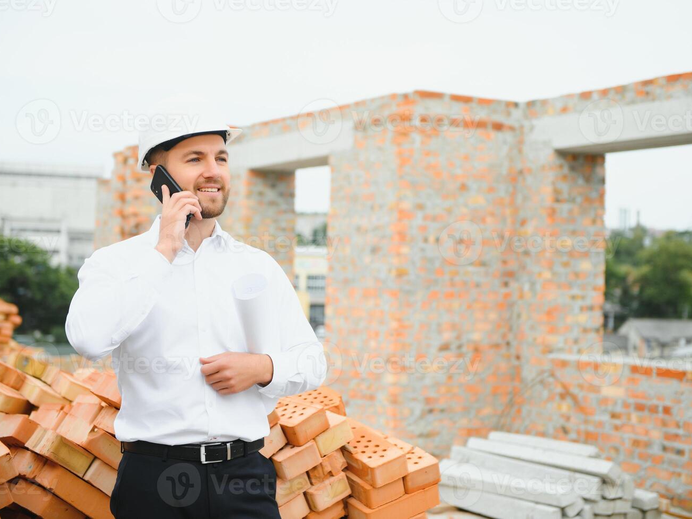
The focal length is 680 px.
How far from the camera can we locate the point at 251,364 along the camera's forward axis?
7.34 feet

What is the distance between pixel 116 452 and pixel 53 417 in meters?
0.62

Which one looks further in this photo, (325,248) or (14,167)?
(14,167)

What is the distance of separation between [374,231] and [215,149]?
4618mm

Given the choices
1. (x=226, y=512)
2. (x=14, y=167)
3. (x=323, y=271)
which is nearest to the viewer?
(x=226, y=512)

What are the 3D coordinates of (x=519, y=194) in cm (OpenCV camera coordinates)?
(181, -68, 703)

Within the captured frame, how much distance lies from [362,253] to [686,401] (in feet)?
10.7

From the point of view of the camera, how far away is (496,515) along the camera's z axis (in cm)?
509

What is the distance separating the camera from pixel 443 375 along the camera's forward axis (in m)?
6.75

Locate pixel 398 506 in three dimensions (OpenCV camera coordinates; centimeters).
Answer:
(26, 123, 339)

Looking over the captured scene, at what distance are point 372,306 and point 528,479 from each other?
2.35 metres

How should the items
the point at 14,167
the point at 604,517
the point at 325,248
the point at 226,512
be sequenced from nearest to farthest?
the point at 226,512 → the point at 604,517 → the point at 325,248 → the point at 14,167

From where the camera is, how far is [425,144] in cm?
667

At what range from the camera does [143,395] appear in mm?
2191

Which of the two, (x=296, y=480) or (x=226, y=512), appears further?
(x=296, y=480)

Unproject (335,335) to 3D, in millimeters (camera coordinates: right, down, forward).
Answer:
(-106, 808, 7214)

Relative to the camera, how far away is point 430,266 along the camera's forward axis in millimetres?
6733

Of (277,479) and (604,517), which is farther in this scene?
(604,517)

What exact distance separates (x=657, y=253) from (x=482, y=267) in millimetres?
70859

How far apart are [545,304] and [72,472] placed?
16.1ft

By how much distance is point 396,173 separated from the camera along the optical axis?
261 inches

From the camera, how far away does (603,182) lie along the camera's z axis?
6876 millimetres

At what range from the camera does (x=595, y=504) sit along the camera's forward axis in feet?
16.4
